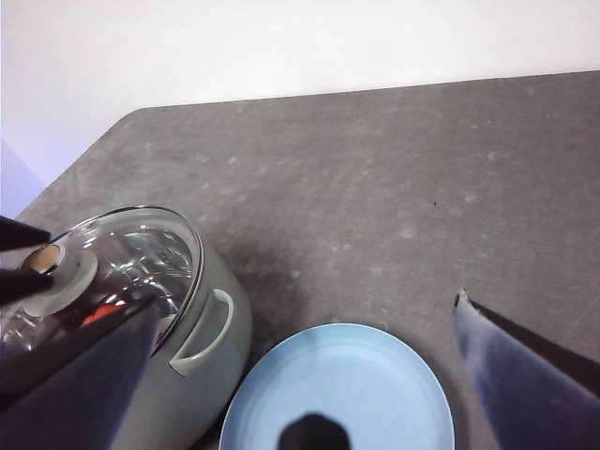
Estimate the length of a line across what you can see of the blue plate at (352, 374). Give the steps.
Actual size ~ 18.5 cm
Opposite edges: (240, 386), (440, 386)
Size in the image = 440 - 240 = 200 px
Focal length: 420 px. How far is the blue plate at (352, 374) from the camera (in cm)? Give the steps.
Depth = focal length * actual size / size in the image = 420 * 18.5 / 200 = 38.9 cm
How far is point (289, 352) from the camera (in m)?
0.43
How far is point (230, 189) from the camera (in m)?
0.69
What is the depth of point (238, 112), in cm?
87.6
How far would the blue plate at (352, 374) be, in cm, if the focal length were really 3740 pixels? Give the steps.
Depth = focal length * actual size / size in the image = 3740 * 18.5 / 200 = 345.9 cm
